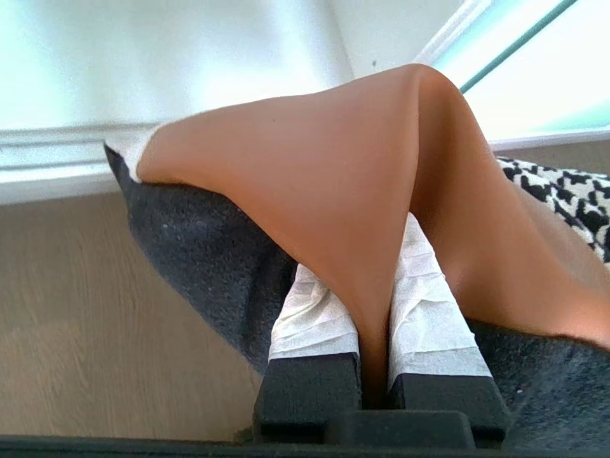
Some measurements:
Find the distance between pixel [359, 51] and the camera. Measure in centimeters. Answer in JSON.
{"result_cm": 77.0}
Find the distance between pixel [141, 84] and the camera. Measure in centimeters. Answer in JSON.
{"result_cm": 72.2}
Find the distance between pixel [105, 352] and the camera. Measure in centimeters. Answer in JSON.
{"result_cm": 68.1}
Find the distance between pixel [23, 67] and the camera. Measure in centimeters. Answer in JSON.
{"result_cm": 65.5}
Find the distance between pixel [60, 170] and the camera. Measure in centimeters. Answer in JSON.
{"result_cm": 64.7}
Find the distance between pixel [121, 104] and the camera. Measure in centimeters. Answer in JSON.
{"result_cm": 70.0}
